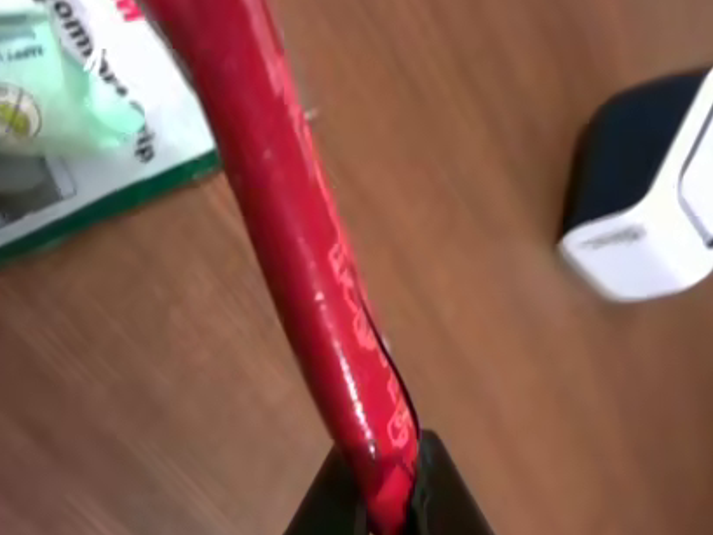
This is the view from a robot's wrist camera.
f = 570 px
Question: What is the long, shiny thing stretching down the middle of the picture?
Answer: It looks like a thin red plastic packet or wrapper with faint lettering on it.

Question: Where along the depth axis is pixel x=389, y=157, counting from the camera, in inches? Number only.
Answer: 9

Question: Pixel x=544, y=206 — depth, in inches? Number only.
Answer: 12

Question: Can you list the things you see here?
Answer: I can see a long red packet held by dark gripper fingers, a white and green package with printing on it, and a white and black object, all over a brown wood-look surface.

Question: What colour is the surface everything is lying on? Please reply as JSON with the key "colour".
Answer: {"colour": "brown"}

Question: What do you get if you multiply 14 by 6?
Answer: 84

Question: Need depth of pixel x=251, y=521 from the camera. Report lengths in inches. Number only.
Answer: 7

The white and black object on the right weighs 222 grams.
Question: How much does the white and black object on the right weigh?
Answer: It weighs 222 grams.

